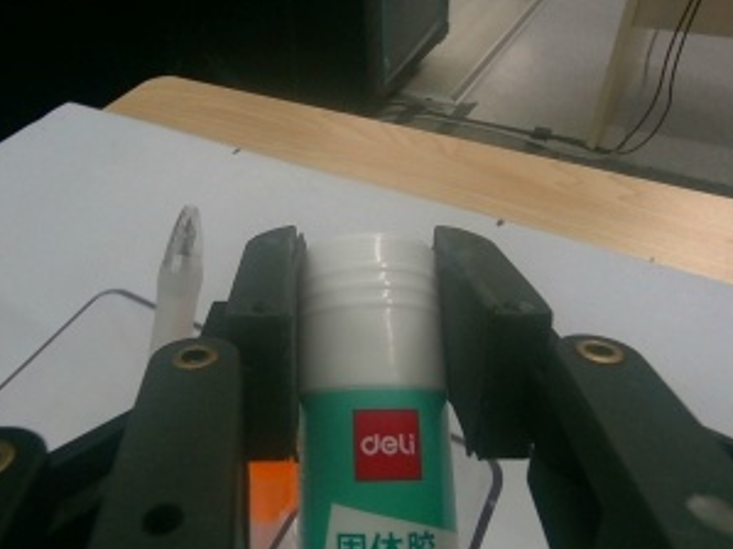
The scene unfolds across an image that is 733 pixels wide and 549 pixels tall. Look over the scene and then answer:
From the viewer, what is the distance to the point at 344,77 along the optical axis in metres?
1.464

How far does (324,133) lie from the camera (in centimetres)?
44.0

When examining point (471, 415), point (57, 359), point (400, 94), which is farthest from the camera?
point (400, 94)

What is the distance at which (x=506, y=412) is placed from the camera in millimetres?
81

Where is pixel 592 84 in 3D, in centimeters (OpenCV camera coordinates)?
(73.8, -62.6, 180.8)

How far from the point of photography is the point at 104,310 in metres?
0.159

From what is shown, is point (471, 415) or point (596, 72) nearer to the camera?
point (471, 415)

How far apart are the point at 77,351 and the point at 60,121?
0.372 m

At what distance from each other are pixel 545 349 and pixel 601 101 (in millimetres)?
1608

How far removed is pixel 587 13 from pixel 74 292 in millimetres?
2434

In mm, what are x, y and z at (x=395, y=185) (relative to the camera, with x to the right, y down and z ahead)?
(20, -64, 387)

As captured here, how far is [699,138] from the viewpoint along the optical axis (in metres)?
1.564

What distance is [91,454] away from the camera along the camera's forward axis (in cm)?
6.4

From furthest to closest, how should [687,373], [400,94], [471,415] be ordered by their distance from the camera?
[400,94] > [687,373] > [471,415]

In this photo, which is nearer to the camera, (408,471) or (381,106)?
(408,471)

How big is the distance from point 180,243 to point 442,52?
2.097 m

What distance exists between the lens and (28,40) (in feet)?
2.865

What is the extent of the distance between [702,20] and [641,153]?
1.187 feet

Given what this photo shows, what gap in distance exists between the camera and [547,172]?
38.8 cm

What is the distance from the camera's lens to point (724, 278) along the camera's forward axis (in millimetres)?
313

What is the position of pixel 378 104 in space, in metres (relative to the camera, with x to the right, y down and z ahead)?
(0.035, -0.521, 1.637)

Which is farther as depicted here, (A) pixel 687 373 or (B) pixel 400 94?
(B) pixel 400 94

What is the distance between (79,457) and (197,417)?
17 millimetres
